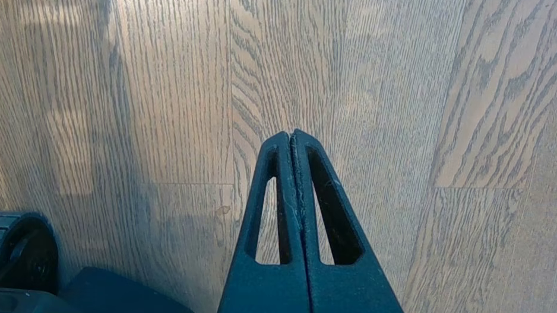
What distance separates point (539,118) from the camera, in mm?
464
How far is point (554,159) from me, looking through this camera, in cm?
48.6
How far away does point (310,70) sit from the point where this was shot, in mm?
437
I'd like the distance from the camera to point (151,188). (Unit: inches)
19.5
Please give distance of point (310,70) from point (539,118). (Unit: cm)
27.7
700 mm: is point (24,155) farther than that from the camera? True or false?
False.
